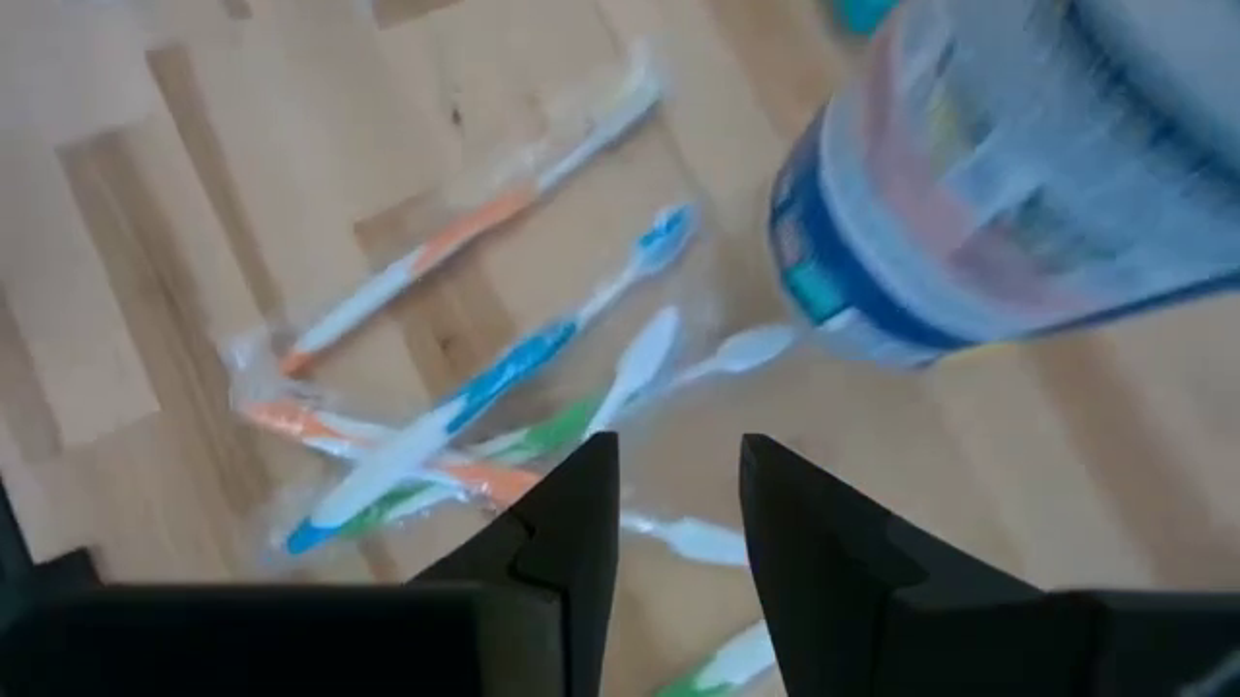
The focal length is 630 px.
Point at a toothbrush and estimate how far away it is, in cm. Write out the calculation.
Location: (407, 452)
Edges: (292, 545), (695, 215)
Size in the image = √((695 - 292)² + (545 - 215)²) = 521 px
True size ≈ 18.6 cm
Distance = focal length · true size / size in the image = 630 · 18.6 / 521 = 22.5 cm
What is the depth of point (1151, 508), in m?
0.25
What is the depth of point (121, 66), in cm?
24.7
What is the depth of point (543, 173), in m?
0.25
